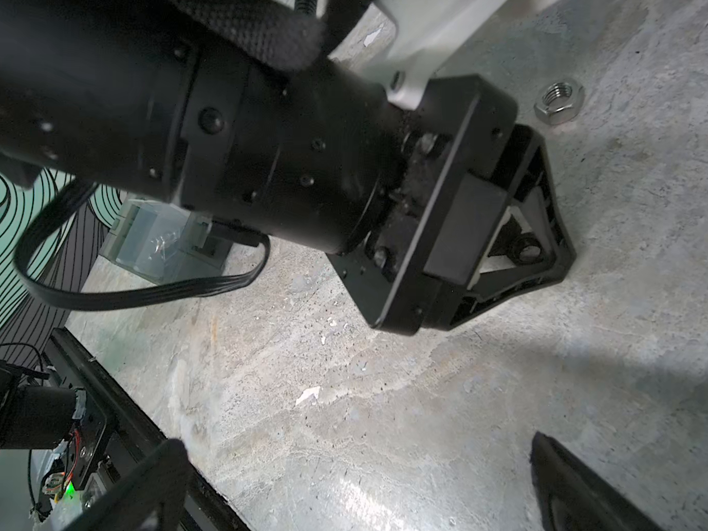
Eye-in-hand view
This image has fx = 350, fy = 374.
Measure how far the silver nut at pixel (559,102) is from the gripper's fingertips. Tell me briefly.
Approximately 199 mm.
